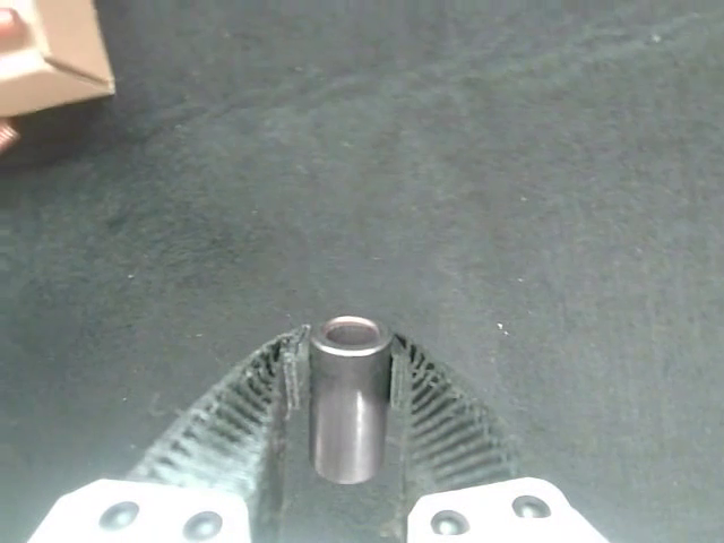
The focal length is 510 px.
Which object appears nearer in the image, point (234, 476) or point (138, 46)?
point (234, 476)

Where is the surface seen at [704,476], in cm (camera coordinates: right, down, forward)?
(14.3, 8.8, 21.0)

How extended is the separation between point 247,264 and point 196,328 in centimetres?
3.4

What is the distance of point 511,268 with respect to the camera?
0.668 ft

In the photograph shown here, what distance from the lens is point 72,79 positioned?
17.8 centimetres

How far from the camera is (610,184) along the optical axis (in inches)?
7.80

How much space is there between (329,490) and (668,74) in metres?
0.211

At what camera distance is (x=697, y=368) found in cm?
20.5

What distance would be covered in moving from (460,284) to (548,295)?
0.035 metres

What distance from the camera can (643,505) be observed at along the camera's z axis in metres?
0.213

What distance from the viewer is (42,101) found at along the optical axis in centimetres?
19.1

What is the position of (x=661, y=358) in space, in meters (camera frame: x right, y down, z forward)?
(0.121, 0.038, 0.205)

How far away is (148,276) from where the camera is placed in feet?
0.683

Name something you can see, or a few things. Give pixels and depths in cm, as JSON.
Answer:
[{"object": "sleeve", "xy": [350, 402], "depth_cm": 11.9}]

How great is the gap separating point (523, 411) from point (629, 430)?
4.3cm

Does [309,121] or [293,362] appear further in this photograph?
[309,121]

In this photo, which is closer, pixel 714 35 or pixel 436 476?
pixel 436 476

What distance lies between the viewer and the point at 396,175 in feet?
0.656
